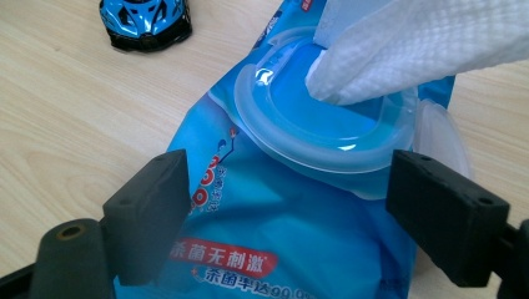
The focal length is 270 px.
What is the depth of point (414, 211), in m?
0.08
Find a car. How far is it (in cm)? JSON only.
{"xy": [146, 21], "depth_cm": 20.7}
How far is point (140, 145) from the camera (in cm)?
18.1
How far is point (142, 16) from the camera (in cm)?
20.7
